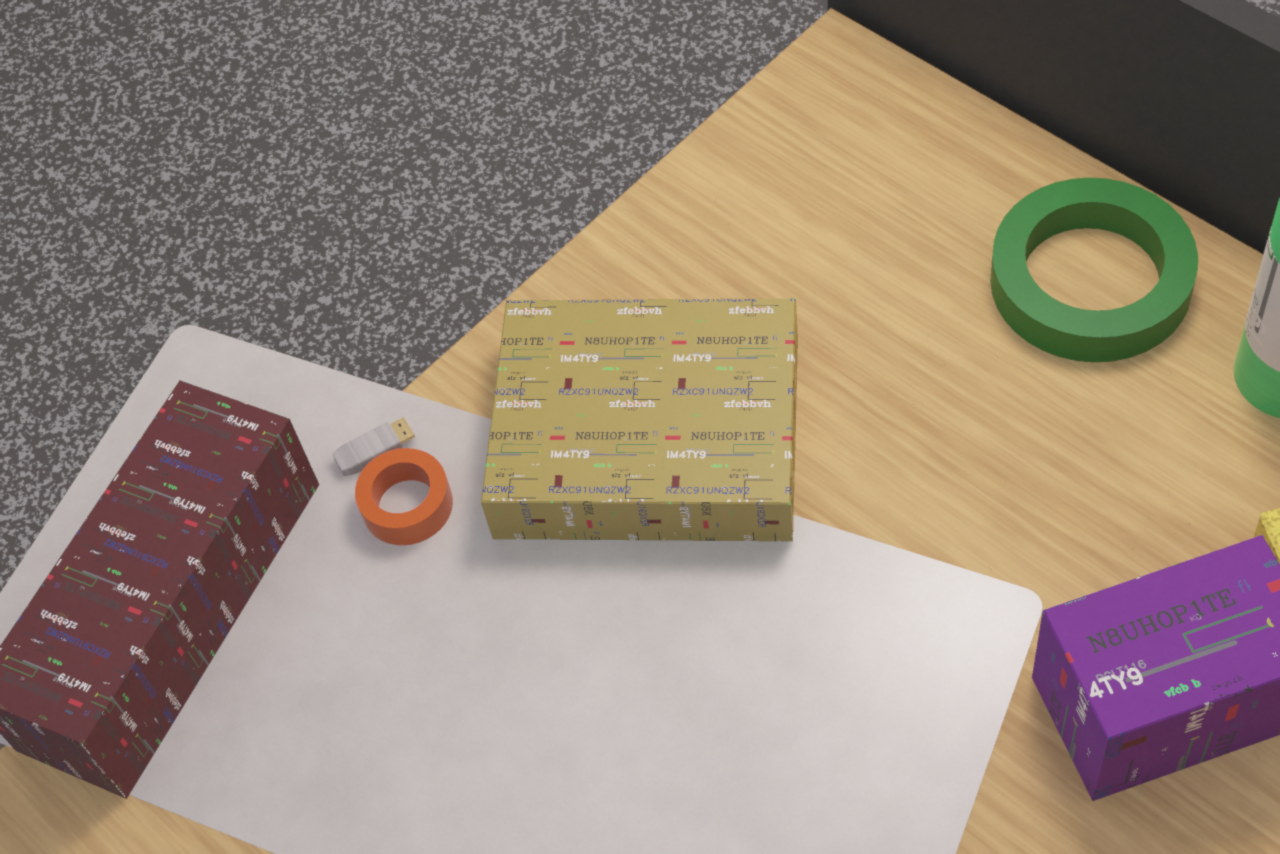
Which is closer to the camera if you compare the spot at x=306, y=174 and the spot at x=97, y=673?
the spot at x=97, y=673
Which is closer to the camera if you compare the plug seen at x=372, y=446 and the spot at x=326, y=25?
the plug seen at x=372, y=446
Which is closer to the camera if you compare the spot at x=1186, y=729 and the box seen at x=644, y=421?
the spot at x=1186, y=729
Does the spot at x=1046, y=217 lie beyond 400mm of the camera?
yes
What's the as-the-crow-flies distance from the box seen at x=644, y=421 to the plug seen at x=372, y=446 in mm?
approx. 158mm
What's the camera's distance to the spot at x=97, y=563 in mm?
approx. 982mm
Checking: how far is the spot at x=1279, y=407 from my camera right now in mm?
approx. 1032mm
